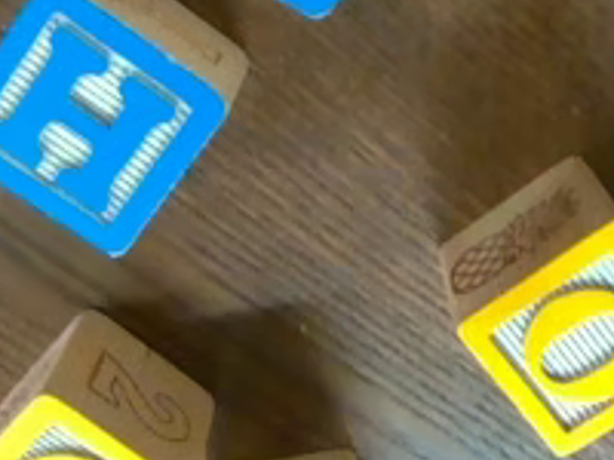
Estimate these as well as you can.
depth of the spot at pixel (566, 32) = 0.162 metres
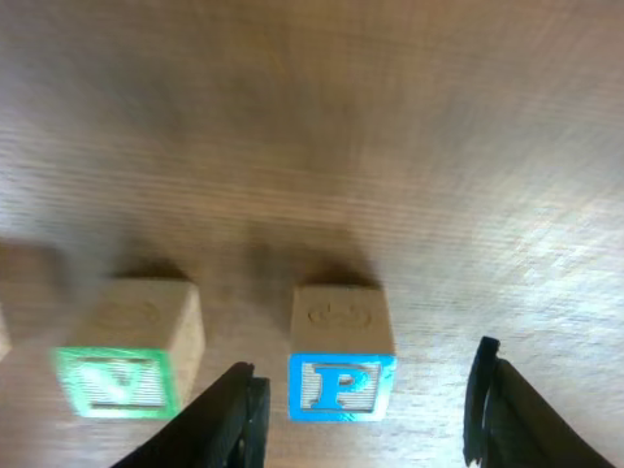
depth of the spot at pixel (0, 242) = 0.137 metres
